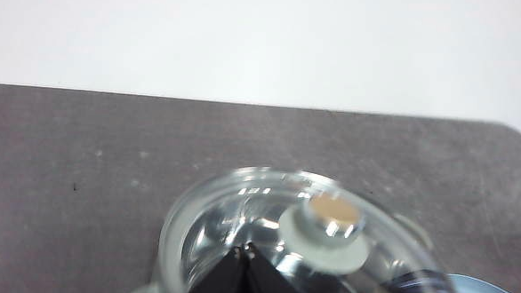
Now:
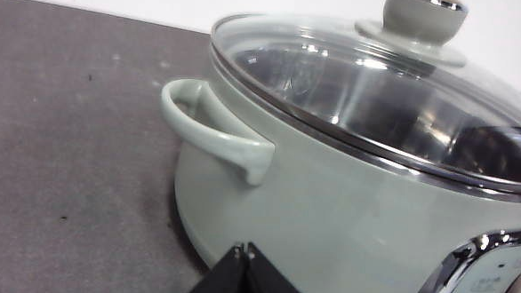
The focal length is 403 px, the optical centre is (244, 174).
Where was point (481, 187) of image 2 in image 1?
out of view
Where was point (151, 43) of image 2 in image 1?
[132, 127]
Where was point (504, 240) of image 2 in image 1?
out of view
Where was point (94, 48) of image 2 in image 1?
[79, 145]
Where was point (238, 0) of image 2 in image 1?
[215, 67]
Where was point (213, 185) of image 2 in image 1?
out of view
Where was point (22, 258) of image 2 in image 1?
out of view
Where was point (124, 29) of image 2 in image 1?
[107, 112]
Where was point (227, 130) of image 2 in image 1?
out of view
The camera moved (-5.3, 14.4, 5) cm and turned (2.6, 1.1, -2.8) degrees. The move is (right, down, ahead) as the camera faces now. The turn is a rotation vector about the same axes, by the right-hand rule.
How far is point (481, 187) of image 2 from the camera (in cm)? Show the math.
Match in image 1: out of view, so can't triangulate
Estimated depth ≈ 17.6 cm
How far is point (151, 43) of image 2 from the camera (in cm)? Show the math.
Match in image 1: (132, 127)
Lens distortion: small
With the camera's turn undone = (132, 127) rotated by (-2.6, -1.1, 2.8) degrees = (126, 140)
Shift in y = 140 − 43 = 97 px
Pixels from centre = 140 − 174 = -34 px
Depth = (focal length × move down − pixels from centre × move ahead) / shift = (403 × 14.4 − (-34) × 5) / 97 = (5803.2 − (-170)) / 97 = 5973.2 / 97 = 61.6 cm
